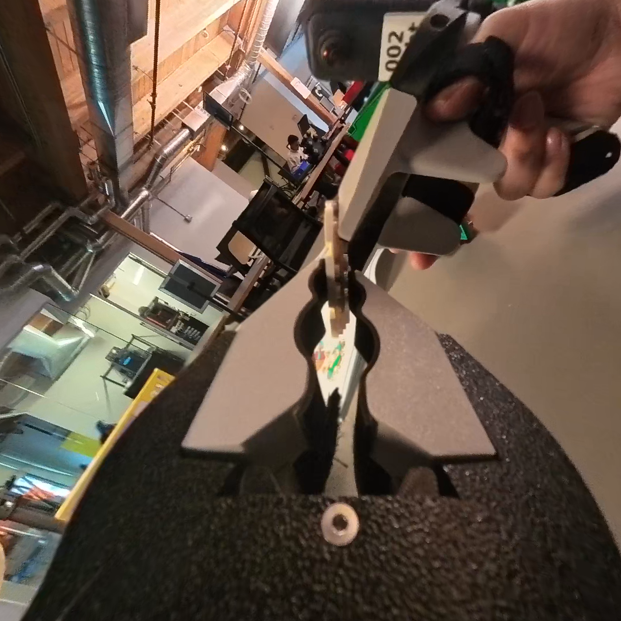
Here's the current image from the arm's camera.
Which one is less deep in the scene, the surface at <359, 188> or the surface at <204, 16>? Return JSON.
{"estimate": "surface at <359, 188>"}
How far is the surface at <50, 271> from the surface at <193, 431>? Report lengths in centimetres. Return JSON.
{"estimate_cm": 541.2}
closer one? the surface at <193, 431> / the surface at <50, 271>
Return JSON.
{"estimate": "surface at <193, 431>"}
